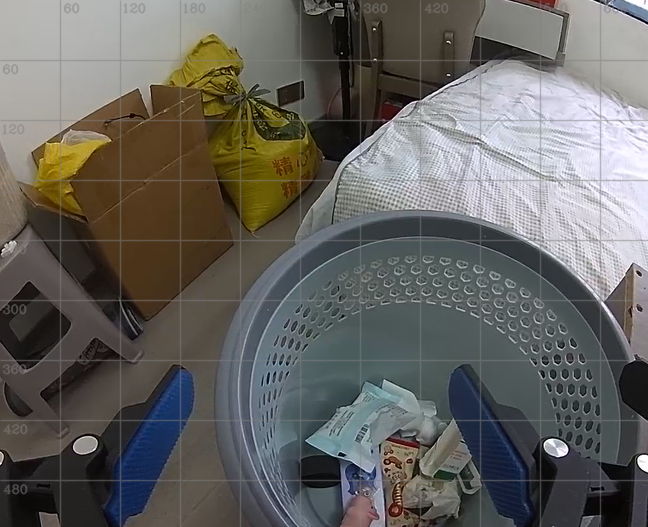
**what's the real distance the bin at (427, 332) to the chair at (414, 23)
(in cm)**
111

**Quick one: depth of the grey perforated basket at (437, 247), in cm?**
27

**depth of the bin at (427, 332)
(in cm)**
33

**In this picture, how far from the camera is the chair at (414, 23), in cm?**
99

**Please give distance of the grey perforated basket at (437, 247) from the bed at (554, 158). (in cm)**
49

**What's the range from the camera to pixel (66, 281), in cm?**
66

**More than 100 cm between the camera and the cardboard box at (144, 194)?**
No.

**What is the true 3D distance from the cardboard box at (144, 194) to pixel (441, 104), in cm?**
72

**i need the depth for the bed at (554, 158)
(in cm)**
56

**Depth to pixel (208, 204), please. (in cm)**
101

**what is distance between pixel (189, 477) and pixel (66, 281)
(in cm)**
53

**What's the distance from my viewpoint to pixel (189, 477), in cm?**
69

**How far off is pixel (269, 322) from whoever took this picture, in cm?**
21

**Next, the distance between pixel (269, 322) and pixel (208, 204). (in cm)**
88

